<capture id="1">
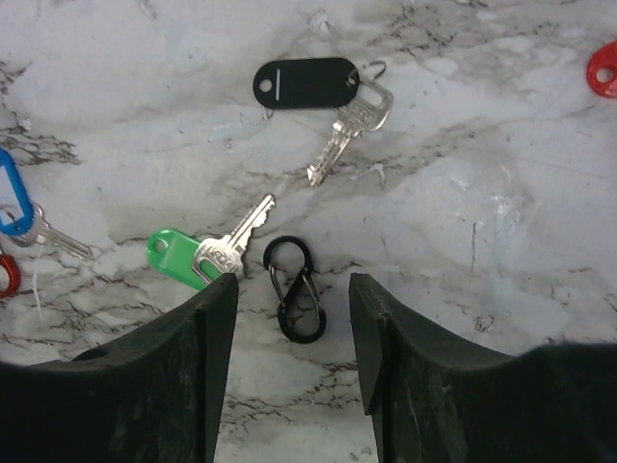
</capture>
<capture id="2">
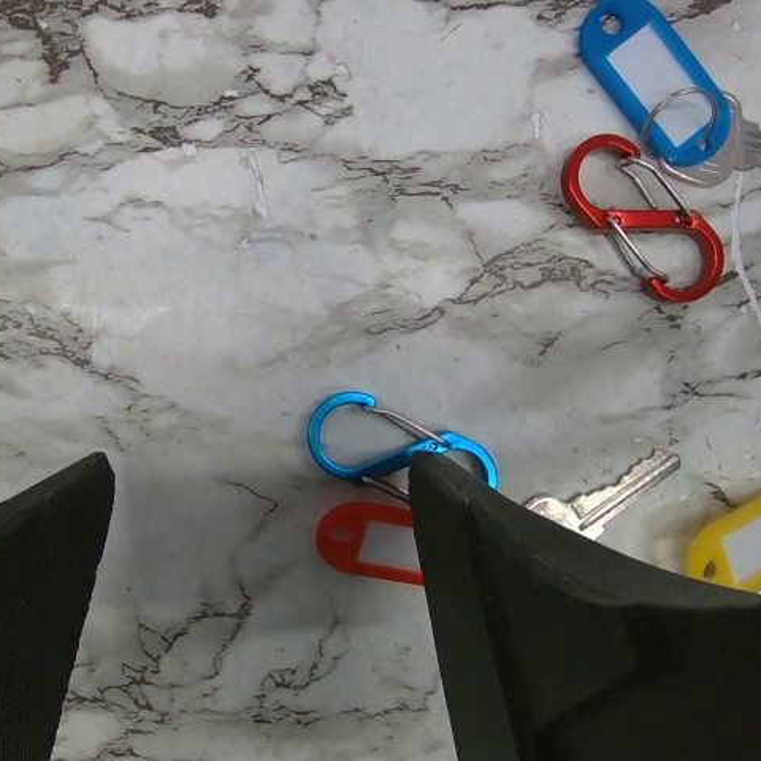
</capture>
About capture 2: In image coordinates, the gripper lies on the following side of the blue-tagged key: left.
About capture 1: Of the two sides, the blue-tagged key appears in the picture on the left.
